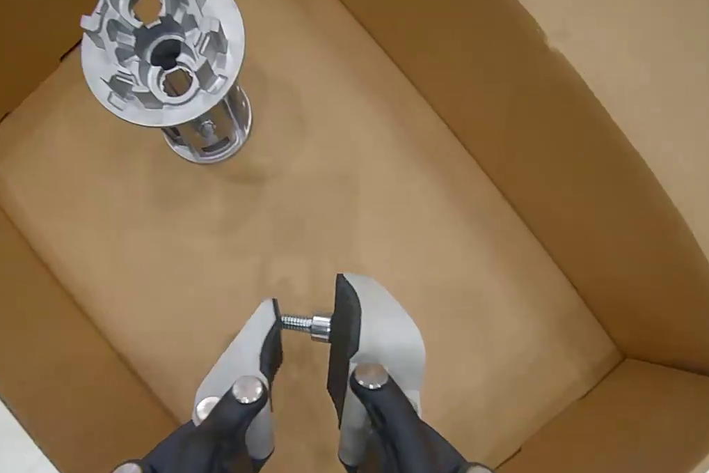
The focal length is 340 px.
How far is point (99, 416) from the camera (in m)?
0.143
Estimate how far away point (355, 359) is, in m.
0.094
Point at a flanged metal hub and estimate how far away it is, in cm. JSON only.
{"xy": [165, 67], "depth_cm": 12.0}
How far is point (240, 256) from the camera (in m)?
0.181
